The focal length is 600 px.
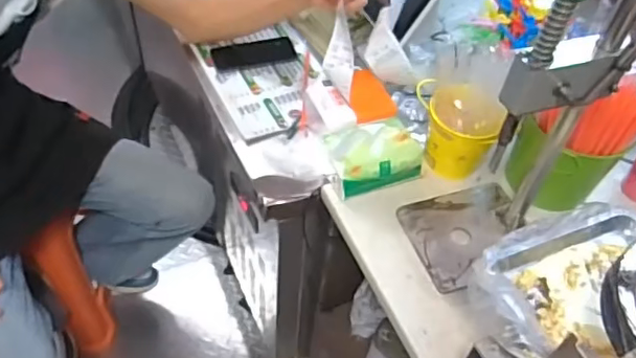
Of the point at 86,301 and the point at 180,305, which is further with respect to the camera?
the point at 180,305

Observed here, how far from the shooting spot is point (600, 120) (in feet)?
2.503

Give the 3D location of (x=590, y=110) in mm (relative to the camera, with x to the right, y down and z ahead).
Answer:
(344, -87, 755)

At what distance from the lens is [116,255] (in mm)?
1360

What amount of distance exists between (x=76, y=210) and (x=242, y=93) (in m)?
0.504

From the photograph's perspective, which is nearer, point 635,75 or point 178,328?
point 635,75

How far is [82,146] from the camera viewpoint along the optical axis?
129.2 centimetres

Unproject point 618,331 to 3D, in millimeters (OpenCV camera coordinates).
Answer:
(280, 142, 556)

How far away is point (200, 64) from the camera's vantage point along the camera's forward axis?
1107mm

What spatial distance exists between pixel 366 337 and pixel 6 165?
2.527 ft

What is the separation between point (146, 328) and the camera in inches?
61.55

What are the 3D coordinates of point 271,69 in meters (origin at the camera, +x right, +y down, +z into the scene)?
(-0.087, -0.204, 1.115)

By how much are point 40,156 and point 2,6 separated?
1.147 ft

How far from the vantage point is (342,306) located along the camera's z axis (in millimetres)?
1172

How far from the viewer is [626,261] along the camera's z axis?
23.44 inches

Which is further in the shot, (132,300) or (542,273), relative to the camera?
(132,300)

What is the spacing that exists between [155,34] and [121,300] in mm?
799

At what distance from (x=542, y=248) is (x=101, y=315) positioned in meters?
1.174

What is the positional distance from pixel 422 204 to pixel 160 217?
60.2cm

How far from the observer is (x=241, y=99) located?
41.39 inches

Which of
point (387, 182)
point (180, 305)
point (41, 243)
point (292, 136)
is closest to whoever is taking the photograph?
point (387, 182)

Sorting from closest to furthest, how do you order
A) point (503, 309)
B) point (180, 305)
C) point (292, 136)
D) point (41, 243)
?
point (503, 309)
point (292, 136)
point (41, 243)
point (180, 305)

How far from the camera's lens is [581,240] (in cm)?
74.8
